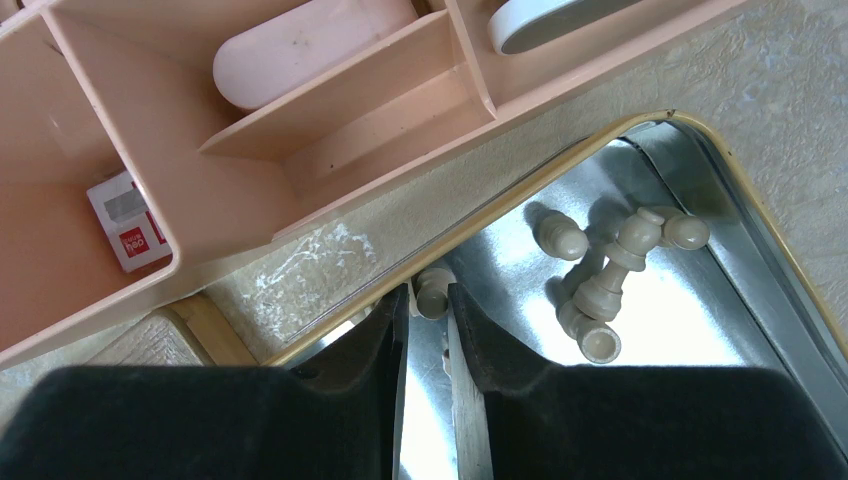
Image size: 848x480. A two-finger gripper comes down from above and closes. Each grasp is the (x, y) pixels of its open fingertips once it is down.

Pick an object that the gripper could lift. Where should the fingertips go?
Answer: [[550, 359], [685, 173]]

